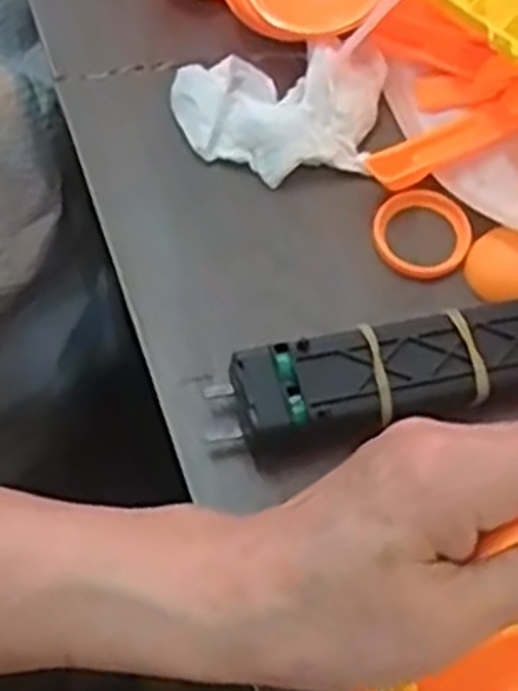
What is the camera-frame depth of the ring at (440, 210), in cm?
35.3
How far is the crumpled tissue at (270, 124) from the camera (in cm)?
36.6
